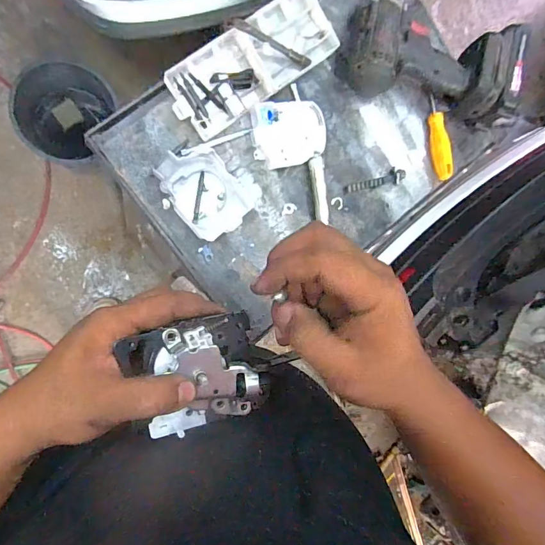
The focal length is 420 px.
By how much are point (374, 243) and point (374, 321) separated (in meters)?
0.363

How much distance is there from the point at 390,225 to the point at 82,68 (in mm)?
982

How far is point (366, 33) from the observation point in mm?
564

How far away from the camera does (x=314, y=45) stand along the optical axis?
58.5cm

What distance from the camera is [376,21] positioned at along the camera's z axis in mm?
562

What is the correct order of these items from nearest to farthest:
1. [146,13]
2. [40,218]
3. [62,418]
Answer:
[62,418]
[146,13]
[40,218]

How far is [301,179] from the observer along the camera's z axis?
577 mm

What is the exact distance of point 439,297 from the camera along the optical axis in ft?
3.511

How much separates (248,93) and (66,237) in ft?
3.103

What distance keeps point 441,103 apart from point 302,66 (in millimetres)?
205

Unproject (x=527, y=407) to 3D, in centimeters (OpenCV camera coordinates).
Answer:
(49.0, 26.4, 79.6)

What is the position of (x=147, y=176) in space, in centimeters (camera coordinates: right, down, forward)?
(-15.5, -11.3, 52.8)

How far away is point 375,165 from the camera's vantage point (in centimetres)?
60.8

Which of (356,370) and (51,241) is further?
(51,241)

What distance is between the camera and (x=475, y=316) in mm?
1048

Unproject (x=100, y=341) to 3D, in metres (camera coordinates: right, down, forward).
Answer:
(-0.115, 0.047, 0.269)

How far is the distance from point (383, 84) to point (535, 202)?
2.495ft

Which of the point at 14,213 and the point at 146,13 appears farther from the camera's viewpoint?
the point at 14,213

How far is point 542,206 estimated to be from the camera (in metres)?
1.126

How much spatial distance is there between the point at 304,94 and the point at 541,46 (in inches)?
65.48

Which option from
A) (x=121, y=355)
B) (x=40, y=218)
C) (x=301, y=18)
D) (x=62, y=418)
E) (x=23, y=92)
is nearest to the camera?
(x=62, y=418)

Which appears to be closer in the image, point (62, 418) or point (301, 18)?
point (62, 418)

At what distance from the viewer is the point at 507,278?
1.064 meters
